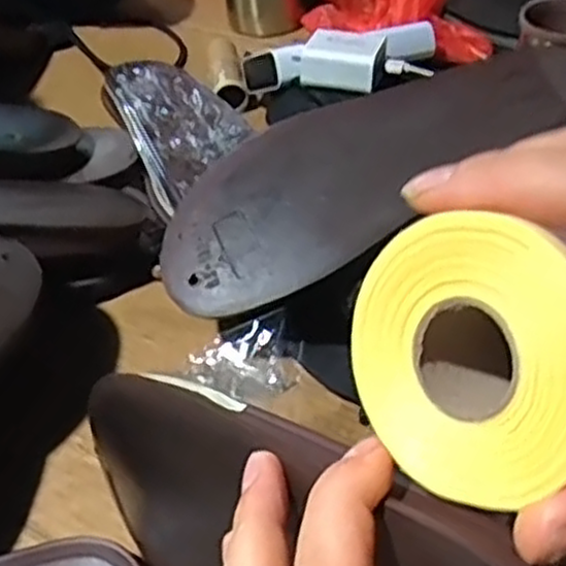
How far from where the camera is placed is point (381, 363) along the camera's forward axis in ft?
0.631

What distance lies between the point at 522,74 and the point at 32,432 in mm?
360

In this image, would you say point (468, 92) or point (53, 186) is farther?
point (53, 186)

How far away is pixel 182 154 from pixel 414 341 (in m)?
0.395

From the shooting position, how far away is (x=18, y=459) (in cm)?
47.5

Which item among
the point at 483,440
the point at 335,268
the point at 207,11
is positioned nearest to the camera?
the point at 483,440

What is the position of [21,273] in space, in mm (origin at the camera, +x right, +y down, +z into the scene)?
(-140, -5, 421)

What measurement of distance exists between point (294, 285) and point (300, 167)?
0.247ft

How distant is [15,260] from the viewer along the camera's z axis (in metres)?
0.428

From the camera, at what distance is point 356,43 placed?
54.7 centimetres

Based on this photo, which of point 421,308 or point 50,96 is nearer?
point 421,308

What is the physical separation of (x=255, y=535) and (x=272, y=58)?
0.452 metres

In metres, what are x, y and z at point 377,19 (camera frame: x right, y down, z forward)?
(0.086, -0.240, 0.713)

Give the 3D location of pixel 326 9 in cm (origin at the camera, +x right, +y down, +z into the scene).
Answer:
(4.0, -25.0, 71.8)

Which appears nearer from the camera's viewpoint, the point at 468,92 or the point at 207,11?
the point at 468,92

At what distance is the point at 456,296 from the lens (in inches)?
6.91

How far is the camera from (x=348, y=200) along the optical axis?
43.7 centimetres

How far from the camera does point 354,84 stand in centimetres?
54.0

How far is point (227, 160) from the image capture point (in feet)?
1.520

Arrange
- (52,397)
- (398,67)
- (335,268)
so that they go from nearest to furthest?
(335,268)
(52,397)
(398,67)

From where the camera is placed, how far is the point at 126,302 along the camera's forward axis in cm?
49.8

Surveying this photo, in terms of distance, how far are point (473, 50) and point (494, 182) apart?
1.795 ft
